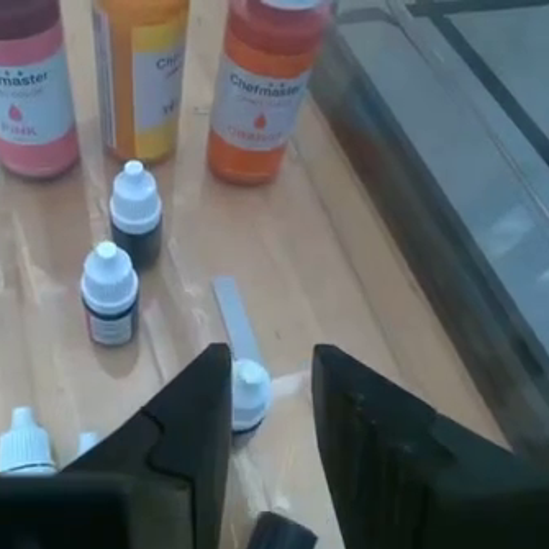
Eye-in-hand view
up/down move to align with the vial at 110,277 (tool frame):
Up: 0.006 m.
depth of the white cap at 135,205:
0.165 m.
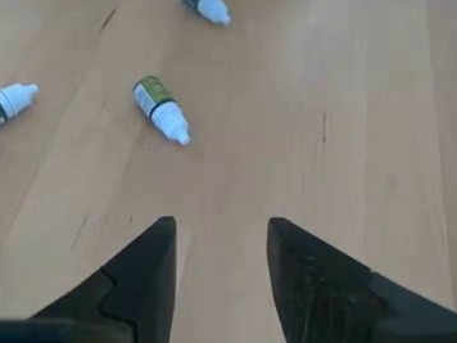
up/down move to align with the white cap at 17,94 (tool frame):
Up: 0.016 m.
depth of the white-capped bottle at 153,96:
0.247 m.
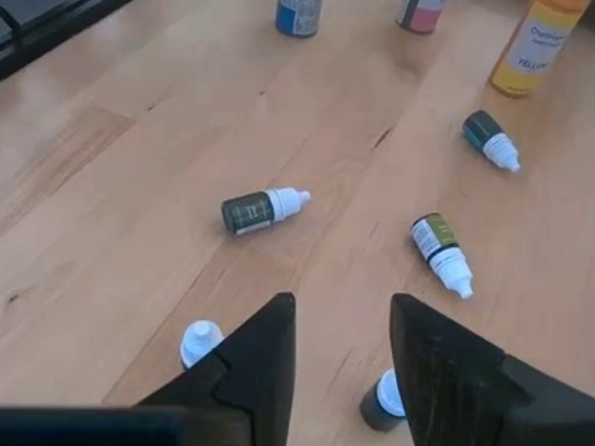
depth of the small bottle at 432,235:
0.244 m.
